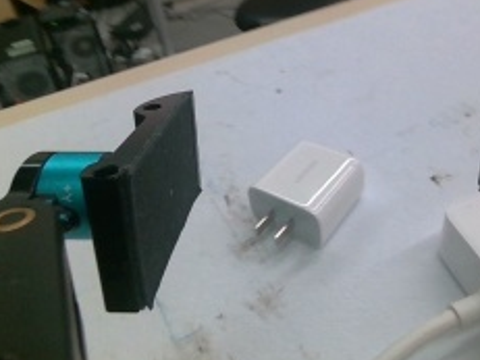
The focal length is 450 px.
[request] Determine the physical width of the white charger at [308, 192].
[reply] 0.06 m
